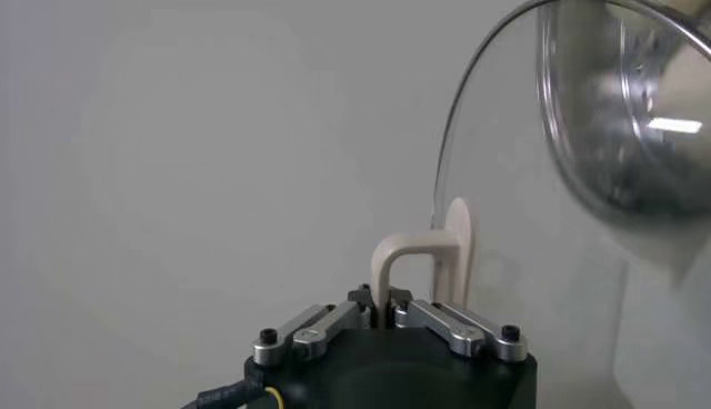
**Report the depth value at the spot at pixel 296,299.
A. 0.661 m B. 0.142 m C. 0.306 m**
A

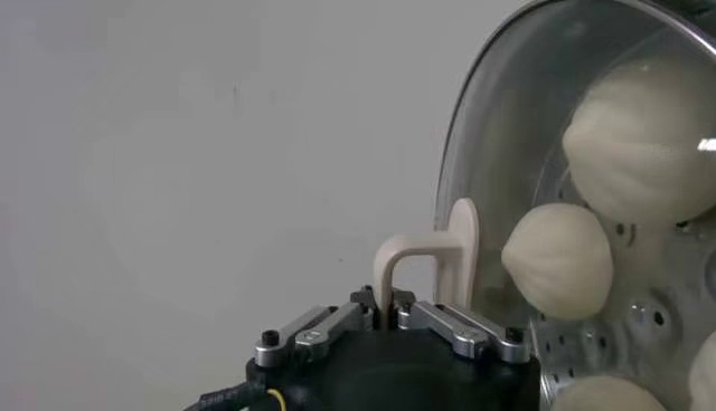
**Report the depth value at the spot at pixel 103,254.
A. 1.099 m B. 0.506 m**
B

